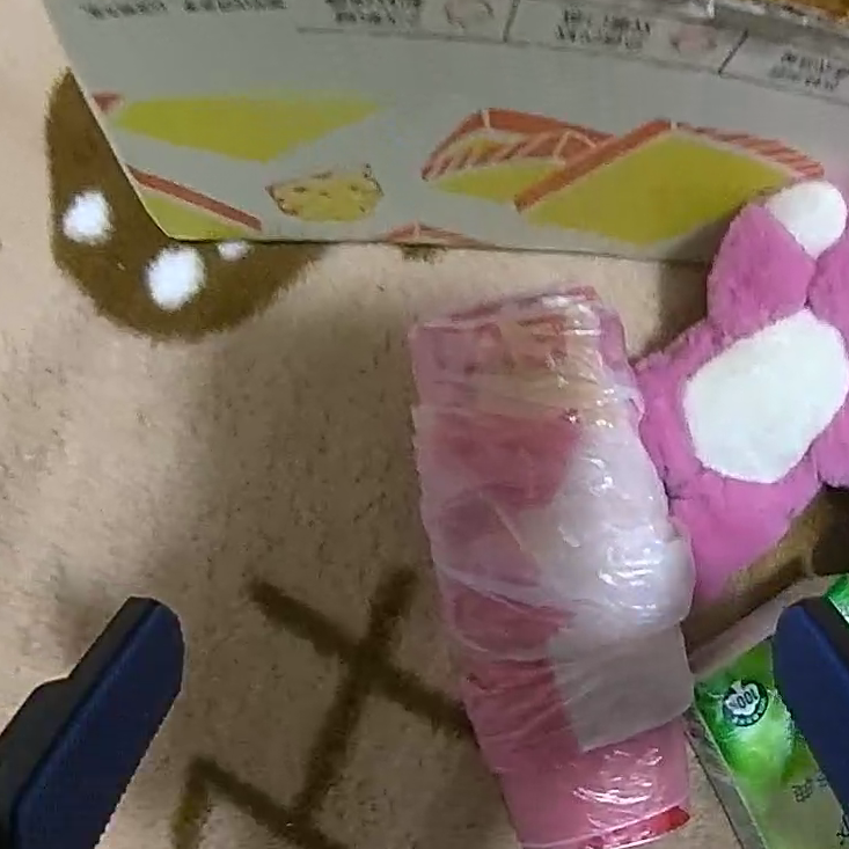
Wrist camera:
In this wrist-camera shot, is the pink plush to the right or the left of the cardboard box seen at (549, 96)?
Answer:
right
As seen in the frame, should the pink plastic-wrapped roll be carried up or down to reach the pink plush?
Answer:
up
The pink plastic-wrapped roll stays put; if you carried the pink plush there, would you move it right or left across the image?
Answer:
left
Is the pink plastic-wrapped roll too wide to fit in the gripper, which opens to 4.6 inches? Reply YES or NO.
Answer:
NO
